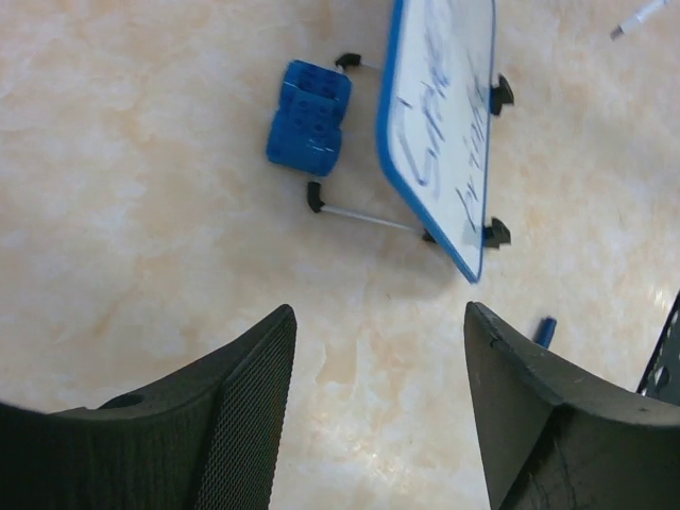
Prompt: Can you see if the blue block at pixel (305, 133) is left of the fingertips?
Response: Yes

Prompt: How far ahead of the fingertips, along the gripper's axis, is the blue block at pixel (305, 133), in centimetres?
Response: 22.2 cm

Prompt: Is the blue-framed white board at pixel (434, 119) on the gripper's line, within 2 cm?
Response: No

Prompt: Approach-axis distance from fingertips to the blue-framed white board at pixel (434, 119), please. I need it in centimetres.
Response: 15.5 cm

